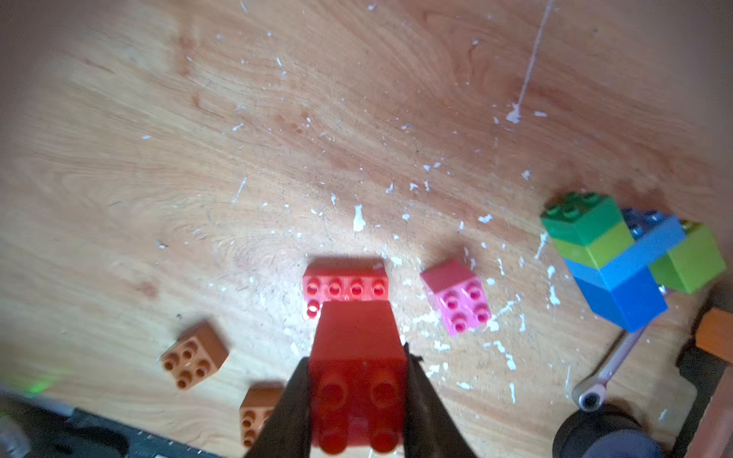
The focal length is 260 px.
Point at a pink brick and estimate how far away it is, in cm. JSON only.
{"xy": [455, 301], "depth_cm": 17.2}
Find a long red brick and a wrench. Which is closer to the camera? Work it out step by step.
Long red brick: at (345, 281), depth ≈ 19.2 cm
Wrench: at (611, 368), depth ≈ 22.2 cm
Comparison: 19.2 < 22.2
Closer: long red brick
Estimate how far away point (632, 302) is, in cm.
18.6
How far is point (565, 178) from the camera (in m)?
0.203
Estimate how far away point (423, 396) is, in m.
0.073
